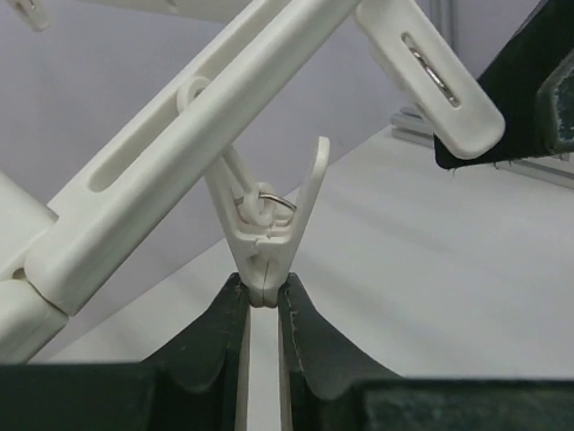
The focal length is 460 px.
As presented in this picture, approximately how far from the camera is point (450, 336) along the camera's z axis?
1.598ft

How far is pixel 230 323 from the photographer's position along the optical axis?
100mm

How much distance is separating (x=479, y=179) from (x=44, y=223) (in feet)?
2.183

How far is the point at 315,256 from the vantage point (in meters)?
0.633

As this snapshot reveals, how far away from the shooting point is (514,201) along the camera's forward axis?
61.7 centimetres

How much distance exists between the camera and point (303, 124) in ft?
2.396

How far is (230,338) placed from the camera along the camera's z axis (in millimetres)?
92

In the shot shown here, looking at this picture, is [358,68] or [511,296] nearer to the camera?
[511,296]

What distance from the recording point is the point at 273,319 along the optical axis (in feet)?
1.846

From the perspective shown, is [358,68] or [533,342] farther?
[358,68]

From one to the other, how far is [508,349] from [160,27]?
0.517 m

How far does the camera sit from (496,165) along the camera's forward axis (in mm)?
675

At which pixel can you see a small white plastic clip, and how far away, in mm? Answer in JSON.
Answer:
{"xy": [272, 231], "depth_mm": 122}

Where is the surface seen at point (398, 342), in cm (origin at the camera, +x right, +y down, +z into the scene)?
(11.8, 13.6, 49.7)

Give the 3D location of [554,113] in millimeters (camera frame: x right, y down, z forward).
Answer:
(47, -18, 84)

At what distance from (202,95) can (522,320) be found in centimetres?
48.2

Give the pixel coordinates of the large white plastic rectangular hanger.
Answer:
[231, 95]

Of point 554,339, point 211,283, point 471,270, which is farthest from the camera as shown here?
point 211,283

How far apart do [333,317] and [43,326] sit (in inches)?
19.07
